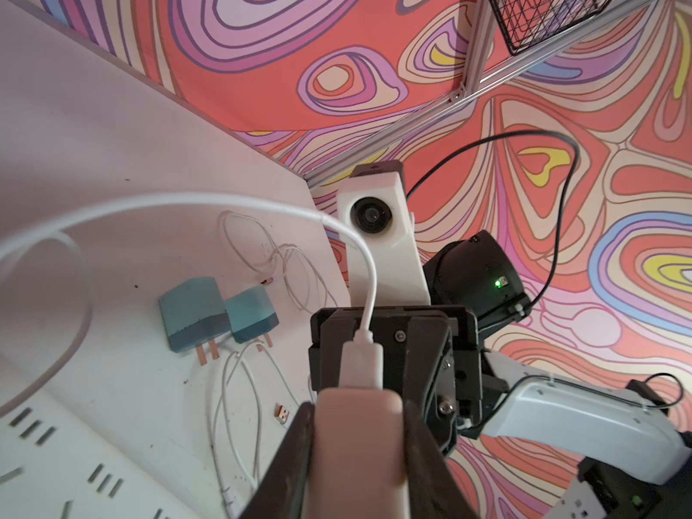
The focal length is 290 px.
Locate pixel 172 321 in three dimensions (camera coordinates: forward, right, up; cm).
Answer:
(22.9, -13.4, -4.5)

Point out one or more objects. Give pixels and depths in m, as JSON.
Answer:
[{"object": "pink USB charger", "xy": [358, 450], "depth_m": 0.078}]

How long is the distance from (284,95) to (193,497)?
0.502 metres

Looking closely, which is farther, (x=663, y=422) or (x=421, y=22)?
(x=421, y=22)

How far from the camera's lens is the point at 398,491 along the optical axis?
75 mm

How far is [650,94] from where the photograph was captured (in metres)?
0.593

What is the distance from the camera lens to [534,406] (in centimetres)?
27.4

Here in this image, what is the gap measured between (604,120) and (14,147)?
0.916m

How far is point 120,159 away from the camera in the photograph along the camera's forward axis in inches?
9.96

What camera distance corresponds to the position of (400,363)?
16.1 cm

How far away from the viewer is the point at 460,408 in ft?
0.580

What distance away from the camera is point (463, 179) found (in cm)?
70.3

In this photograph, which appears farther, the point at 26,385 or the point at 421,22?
the point at 421,22

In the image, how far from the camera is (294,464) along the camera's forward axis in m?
0.070

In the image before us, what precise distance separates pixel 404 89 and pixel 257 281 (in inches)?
19.91

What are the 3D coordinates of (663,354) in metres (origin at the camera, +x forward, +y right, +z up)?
(0.583, 0.655, -0.183)

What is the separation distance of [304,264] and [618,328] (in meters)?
0.675

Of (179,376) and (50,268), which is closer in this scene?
(50,268)
